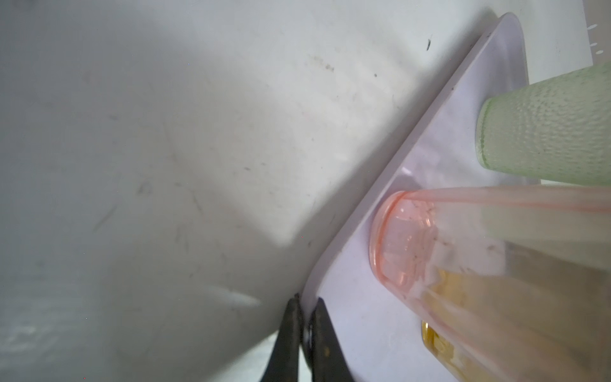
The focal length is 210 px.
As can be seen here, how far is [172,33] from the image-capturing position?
0.202 feet

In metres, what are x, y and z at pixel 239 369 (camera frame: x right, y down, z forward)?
(-0.026, 0.068, 0.085)

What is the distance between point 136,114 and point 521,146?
0.692 feet

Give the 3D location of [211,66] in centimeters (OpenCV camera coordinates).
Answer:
(-2.9, -3.5, 6.8)

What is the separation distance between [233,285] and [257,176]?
39mm

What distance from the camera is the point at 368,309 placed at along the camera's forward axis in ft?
0.375

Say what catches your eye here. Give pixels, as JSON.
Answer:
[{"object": "pink tumbler", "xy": [396, 242]}]

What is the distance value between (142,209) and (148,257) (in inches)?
0.55

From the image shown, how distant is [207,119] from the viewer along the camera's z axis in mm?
69

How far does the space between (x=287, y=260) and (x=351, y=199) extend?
0.040 m

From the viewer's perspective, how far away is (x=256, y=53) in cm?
7.4

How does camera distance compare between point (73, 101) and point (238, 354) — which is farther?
point (238, 354)

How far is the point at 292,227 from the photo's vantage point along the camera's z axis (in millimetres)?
90

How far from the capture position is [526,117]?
0.460 feet

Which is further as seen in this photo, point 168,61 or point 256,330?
point 256,330

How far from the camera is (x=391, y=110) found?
4.38 inches

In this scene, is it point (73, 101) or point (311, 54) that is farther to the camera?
point (311, 54)

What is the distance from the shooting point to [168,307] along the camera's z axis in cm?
6.9
